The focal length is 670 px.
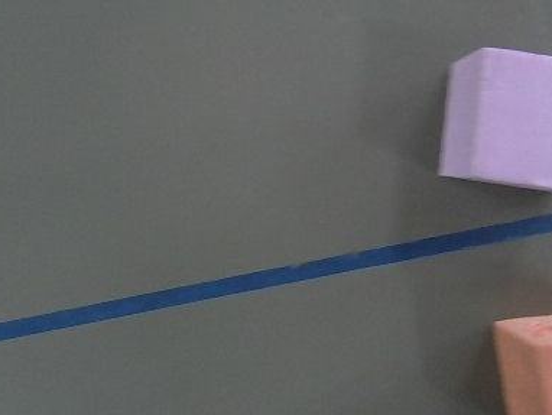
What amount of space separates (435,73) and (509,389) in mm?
174

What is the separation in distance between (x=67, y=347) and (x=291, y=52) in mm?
205

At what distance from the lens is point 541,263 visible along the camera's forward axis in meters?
0.37

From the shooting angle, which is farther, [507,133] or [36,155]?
[36,155]

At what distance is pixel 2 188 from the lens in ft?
1.21

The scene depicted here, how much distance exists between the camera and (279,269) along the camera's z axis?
1.222 ft

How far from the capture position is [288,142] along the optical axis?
368 mm

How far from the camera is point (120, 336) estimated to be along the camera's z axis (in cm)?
37.4

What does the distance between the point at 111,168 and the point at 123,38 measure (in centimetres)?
7.2

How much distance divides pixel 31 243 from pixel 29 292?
0.090 feet

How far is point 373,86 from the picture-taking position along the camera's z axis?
36.6cm

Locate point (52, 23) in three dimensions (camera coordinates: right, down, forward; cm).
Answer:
(-12.3, -10.1, 36.3)

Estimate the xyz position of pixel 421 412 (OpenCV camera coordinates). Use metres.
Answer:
(0.080, 0.114, 0.377)

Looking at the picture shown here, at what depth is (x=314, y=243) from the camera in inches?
14.63

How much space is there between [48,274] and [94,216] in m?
0.04

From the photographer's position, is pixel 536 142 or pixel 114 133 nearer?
pixel 536 142

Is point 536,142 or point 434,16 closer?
point 536,142

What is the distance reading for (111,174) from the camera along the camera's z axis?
0.37 metres

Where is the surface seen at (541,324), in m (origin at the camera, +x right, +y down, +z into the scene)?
(0.138, 0.061, 0.355)

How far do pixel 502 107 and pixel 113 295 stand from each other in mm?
225

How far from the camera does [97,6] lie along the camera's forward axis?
363 millimetres
